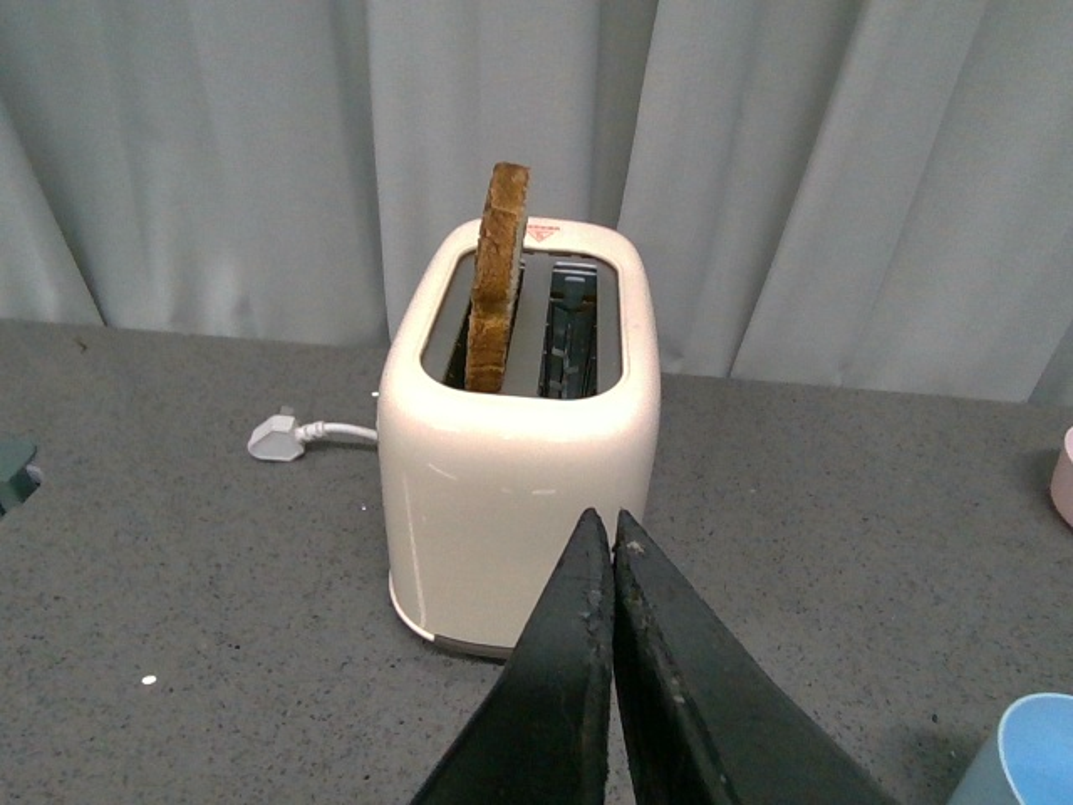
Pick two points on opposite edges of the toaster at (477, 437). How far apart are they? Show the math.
Physical span ≈ 11.8 cm
Edge pixels: (379, 437), (656, 437)
Apparent span = 656 - 379 = 277 px
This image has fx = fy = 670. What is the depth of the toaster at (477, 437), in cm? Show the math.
Distance = focal length × physical span / apparent span = 670 × 11.8 / 277 = 28.5 cm
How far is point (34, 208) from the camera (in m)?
0.541
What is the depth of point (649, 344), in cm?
31.4
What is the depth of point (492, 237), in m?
0.247
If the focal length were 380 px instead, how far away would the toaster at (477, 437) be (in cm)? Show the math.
Distance = focal length × physical span / apparent span = 380 × 11.8 / 277 = 16.2 cm
